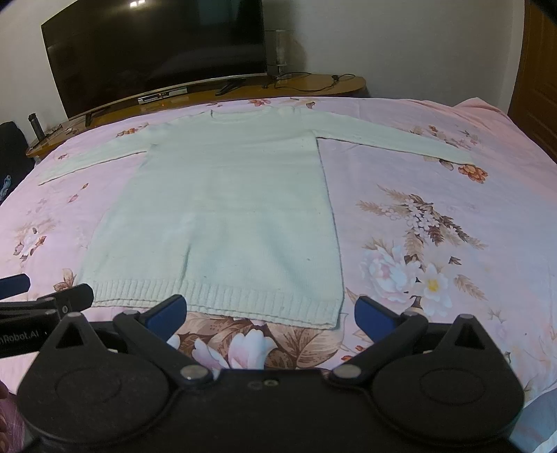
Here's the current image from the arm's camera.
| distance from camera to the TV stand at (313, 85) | 103.0 centimetres |
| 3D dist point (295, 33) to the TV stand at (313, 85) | 36.5 centimetres |
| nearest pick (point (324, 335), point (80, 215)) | Point (324, 335) |
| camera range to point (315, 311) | 26.1 centimetres |
